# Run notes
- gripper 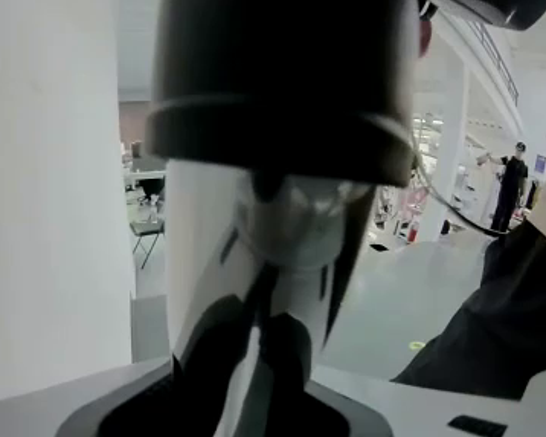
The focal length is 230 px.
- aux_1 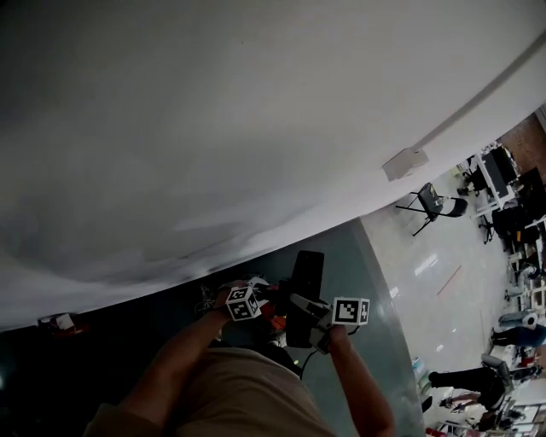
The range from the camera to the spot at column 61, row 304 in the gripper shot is 25.4 cm.
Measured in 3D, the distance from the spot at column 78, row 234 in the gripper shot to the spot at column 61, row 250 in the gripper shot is 13.2 cm.
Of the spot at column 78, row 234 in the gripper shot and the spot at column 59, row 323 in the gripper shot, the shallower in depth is the spot at column 59, row 323 in the gripper shot.
